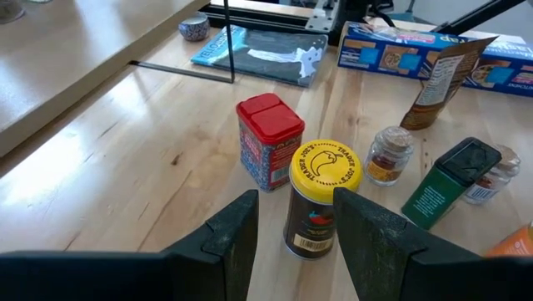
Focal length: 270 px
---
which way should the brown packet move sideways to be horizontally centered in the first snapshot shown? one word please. left
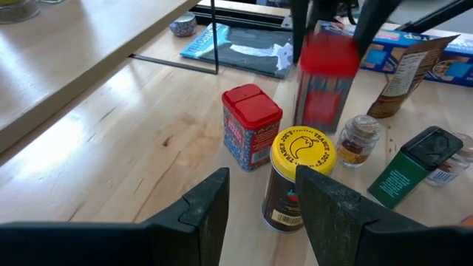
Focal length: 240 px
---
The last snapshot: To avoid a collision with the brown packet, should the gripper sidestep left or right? left
